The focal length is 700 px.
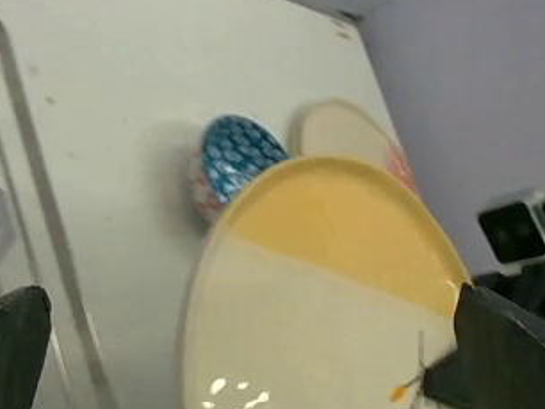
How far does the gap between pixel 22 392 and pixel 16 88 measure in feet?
1.462

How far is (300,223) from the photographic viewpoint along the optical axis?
0.317 metres

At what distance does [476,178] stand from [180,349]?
0.746m

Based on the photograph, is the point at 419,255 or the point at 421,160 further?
the point at 421,160

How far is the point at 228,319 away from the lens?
277 millimetres

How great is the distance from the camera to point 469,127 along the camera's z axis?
0.940m

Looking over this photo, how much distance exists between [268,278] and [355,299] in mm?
54

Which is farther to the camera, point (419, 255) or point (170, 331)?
point (170, 331)

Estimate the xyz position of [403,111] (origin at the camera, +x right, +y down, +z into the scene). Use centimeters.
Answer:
(19.0, -13.5, 100.9)

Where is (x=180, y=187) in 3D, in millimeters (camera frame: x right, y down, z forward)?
(-81, -15, 616)

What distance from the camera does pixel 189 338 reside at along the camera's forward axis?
259 mm

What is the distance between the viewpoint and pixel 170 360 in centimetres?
52.8

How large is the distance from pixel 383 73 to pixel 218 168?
20.74 inches

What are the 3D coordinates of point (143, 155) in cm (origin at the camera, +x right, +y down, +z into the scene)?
(-11.1, -4.2, 60.0)

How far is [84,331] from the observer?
1.597ft

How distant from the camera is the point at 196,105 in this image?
0.678 m

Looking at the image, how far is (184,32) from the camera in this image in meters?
0.713

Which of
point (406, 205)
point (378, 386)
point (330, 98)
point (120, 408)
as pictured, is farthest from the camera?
point (330, 98)

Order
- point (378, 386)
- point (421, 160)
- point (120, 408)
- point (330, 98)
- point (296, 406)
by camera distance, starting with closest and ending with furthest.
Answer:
1. point (296, 406)
2. point (378, 386)
3. point (120, 408)
4. point (330, 98)
5. point (421, 160)

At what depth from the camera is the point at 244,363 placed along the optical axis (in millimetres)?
277

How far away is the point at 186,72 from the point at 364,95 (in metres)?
0.323

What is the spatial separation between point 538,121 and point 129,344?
2.017 feet
